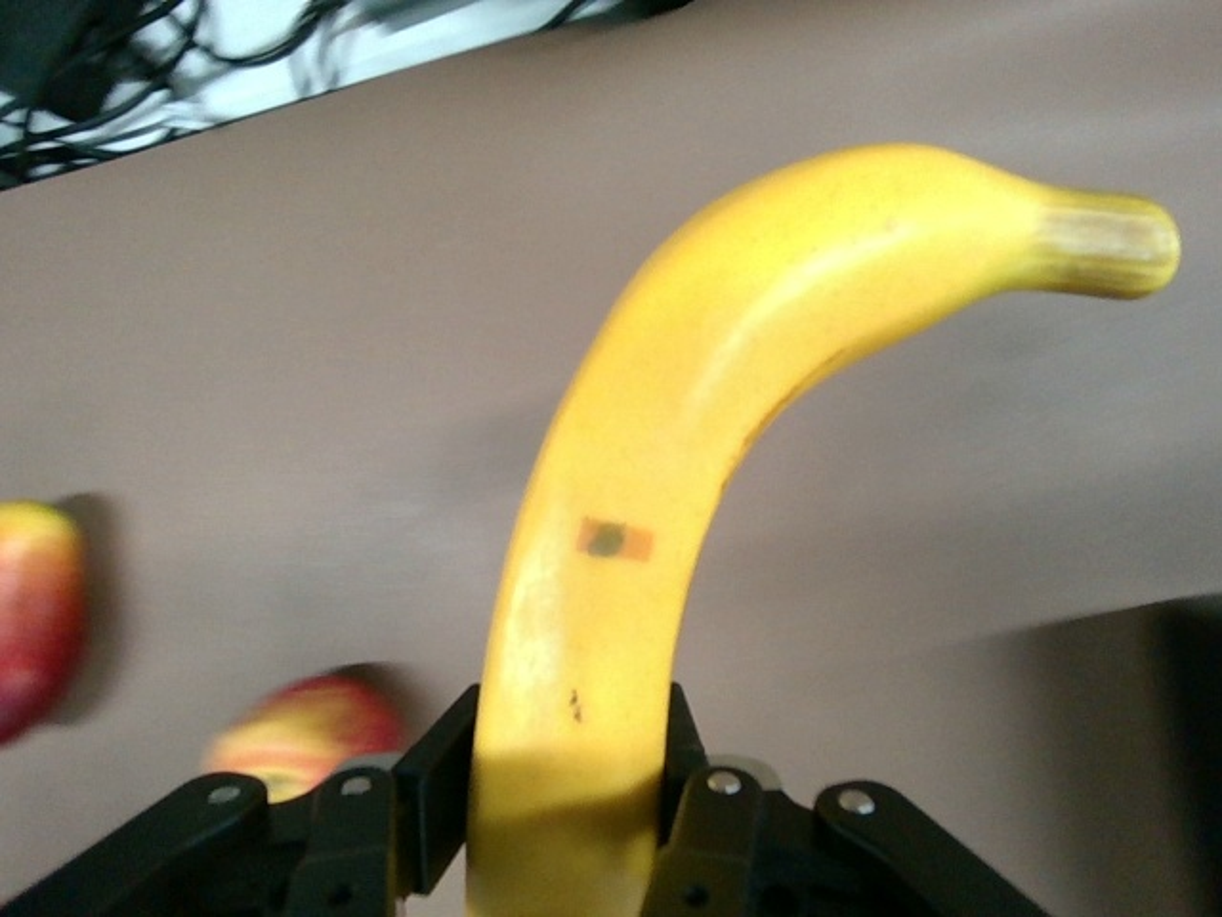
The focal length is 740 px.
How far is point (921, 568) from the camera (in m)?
0.33
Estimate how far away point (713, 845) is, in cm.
9.4
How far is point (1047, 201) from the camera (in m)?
0.13
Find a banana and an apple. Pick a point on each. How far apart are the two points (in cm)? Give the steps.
Banana: pixel (846, 249), depth ≈ 12.0 cm
Apple: pixel (41, 539), depth ≈ 34.7 cm
Gap in the image plane ≈ 31.8 cm
Depth gap = 34.7 − 12.0 = 22.7 cm
Distance = √(gap in the image plane² + depth gap²) = √(31.8² + 22.7²) = 39.1 cm
